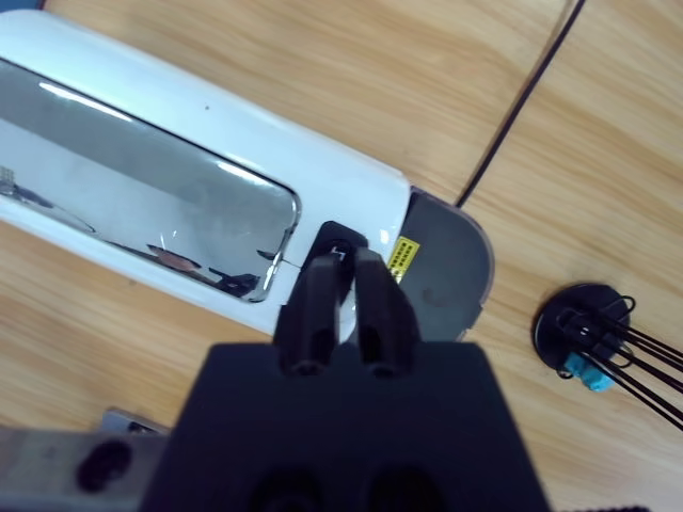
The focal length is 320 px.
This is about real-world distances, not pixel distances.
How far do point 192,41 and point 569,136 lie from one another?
380mm

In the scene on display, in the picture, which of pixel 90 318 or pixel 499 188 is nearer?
pixel 499 188

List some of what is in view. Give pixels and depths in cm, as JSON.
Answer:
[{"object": "blue capsule", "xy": [581, 369], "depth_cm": 32.4}]

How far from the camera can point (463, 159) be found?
323mm

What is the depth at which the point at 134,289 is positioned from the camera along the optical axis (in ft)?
1.170

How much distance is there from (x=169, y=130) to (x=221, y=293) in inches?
2.54

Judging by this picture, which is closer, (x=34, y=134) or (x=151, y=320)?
(x=34, y=134)

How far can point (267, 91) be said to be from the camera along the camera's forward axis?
30.8 cm

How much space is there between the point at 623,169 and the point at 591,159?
3.8 cm

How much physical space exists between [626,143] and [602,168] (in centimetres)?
3.4

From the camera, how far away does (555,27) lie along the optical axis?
29.3 cm

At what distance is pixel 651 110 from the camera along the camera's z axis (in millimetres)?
310

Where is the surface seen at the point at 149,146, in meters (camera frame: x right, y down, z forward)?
(-0.073, -0.046, 0.116)

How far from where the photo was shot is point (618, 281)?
13.98 inches

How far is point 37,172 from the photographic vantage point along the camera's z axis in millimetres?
117

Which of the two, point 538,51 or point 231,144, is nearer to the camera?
point 231,144

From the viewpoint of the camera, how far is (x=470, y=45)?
29.8 cm

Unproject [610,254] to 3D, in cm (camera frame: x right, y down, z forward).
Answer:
(28.9, -1.8, 34.7)
